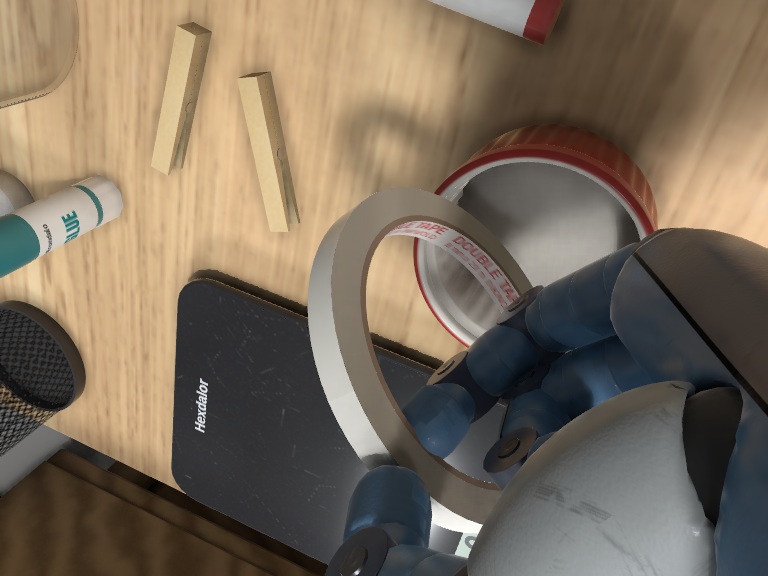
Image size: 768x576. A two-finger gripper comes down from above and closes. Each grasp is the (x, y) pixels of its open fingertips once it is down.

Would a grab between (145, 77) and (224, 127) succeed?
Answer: Yes

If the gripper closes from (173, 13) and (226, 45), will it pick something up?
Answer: Yes

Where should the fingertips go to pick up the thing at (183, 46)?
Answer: [[155, 84], [215, 117]]

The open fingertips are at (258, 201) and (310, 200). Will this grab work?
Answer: Yes

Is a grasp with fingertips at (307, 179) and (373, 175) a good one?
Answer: No

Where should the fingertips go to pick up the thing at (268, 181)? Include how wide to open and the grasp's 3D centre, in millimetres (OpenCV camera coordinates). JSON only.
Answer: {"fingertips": [[244, 153], [306, 151]], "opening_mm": 34, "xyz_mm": [-51, -63, 320]}

